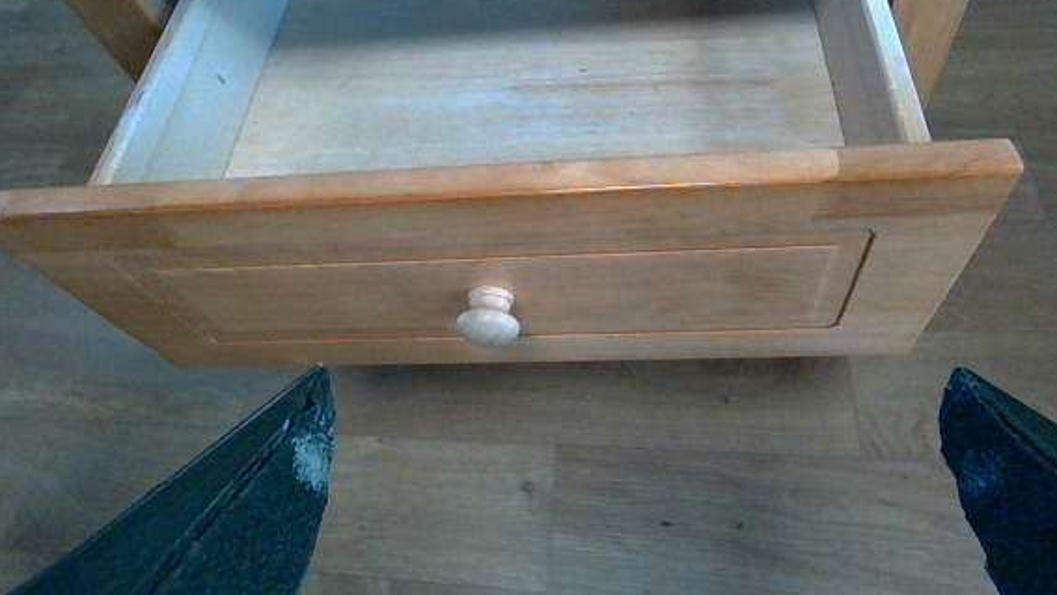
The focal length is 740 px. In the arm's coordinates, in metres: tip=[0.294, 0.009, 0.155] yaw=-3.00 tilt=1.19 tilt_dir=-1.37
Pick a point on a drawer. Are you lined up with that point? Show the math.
Drawer: at (524, 183)
Going straight down, the gripper lands: below the image
Offset right in the image ≈ -0.035 m
Offset up in the image ≈ 0.116 m
Image right, in the arm's axes = (cos(yaw), sin(yaw)) = (cos(-3.00), sin(-3.00)) = (-0.990, -0.141)
Image up, in the arm's axes = (-sin(yaw), cos(yaw)) = (0.141, -0.990)
Move = offset right × image right + offset up × image up = -0.035 × (-0.990, -0.141) + 0.116 × (0.141, -0.990) = (0.051, -0.110) m
New position = tip + move = (0.294, 0.009) + (0.051, -0.110) = (0.345, -0.101) m
Length of the move = √(0.051² + (-0.110)²) = 0.121 m
Lined up (within 0.02 m)? 0.121 ≥ 0.02, so no
